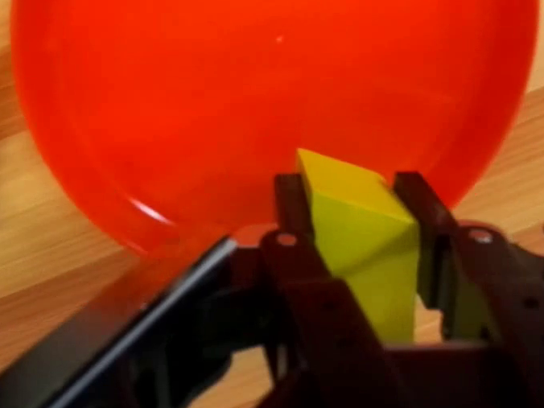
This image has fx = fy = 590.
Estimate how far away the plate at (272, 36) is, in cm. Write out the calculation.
True span: about 18.4 cm
Edge pixels: (12, 56), (533, 56)
Span in pixels = 533 - 12 = 521 px
Depth = focal length * true span / span in pixels = 590 * 18.4 / 521 = 20.8 cm
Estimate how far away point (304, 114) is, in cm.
22.9
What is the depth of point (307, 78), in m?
0.225
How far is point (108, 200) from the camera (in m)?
0.218
